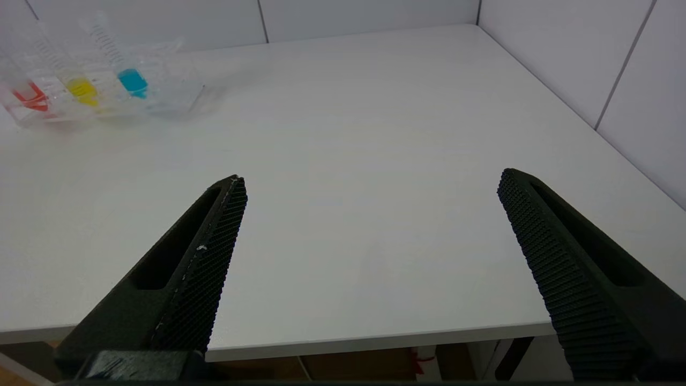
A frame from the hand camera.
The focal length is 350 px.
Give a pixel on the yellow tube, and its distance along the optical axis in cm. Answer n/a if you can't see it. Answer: <81, 88>, 46.8 centimetres
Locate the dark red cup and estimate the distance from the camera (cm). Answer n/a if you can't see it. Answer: n/a
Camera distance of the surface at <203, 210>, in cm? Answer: 10.2
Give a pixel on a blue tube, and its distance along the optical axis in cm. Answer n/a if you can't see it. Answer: <133, 82>, 47.3 centimetres
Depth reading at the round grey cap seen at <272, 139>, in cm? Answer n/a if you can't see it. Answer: n/a
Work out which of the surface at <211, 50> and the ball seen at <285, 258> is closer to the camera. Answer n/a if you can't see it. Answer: n/a
